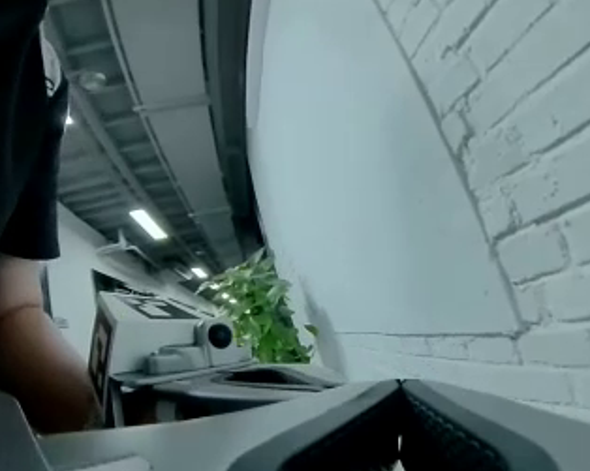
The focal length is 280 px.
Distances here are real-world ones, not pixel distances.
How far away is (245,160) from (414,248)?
3154mm

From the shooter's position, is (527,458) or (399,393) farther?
(399,393)

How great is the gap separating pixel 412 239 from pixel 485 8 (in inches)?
14.96

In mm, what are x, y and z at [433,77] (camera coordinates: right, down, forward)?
(179, -232, 345)

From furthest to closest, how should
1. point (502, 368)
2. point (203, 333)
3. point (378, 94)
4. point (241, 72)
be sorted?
point (241, 72)
point (378, 94)
point (502, 368)
point (203, 333)

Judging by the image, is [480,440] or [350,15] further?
[350,15]

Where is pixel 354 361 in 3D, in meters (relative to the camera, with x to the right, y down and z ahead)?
(0.213, 0.511, 1.083)

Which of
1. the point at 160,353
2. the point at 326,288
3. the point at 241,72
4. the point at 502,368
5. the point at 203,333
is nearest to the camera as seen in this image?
the point at 160,353

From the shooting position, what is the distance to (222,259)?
5568mm

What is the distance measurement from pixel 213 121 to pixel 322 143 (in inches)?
76.68

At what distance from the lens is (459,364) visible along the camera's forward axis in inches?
16.72

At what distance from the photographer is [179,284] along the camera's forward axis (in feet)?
18.23

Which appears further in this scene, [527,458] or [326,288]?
[326,288]

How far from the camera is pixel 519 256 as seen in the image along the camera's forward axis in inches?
10.33

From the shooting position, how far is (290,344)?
4.621ft

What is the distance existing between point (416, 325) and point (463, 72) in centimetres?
48.4

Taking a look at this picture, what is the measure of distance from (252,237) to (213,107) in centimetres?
251.9

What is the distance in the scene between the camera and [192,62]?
1834 mm

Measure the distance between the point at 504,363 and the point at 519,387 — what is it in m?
0.04

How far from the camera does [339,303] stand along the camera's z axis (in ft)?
3.50

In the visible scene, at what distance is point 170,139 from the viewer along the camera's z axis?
244.5 centimetres

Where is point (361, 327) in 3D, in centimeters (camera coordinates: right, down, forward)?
(20.3, 30.1, 88.6)

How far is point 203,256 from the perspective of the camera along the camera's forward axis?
5.69 m
